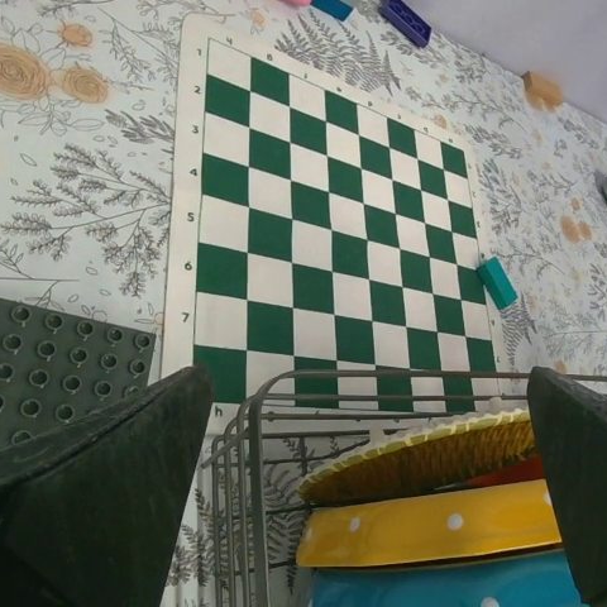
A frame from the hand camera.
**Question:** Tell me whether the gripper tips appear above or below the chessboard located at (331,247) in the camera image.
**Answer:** below

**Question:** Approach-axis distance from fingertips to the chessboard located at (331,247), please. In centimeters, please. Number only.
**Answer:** 24.6

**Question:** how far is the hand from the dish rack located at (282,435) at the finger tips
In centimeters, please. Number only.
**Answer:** 23.4

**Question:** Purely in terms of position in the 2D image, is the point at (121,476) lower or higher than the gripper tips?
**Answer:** lower

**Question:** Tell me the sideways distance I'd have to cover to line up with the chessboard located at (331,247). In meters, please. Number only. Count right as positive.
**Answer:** -0.032

